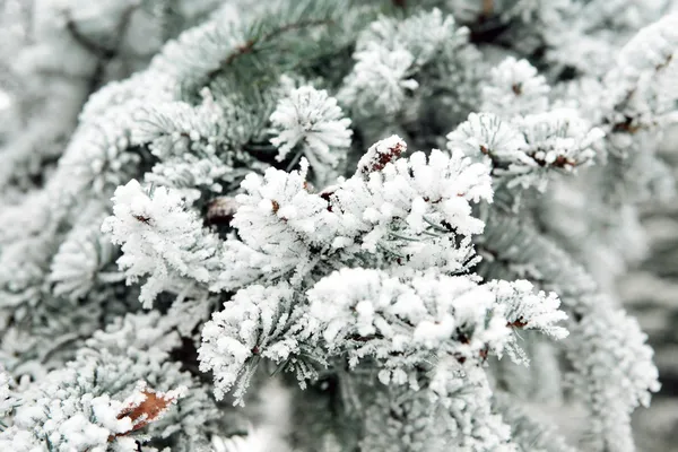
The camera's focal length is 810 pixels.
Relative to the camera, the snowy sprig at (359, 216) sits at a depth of 39.6 cm.
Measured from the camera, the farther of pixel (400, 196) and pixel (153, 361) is pixel (153, 361).
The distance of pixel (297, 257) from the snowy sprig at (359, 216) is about 4.3 cm.
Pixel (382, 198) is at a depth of 38.7 cm.
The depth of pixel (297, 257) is 41.6 cm.
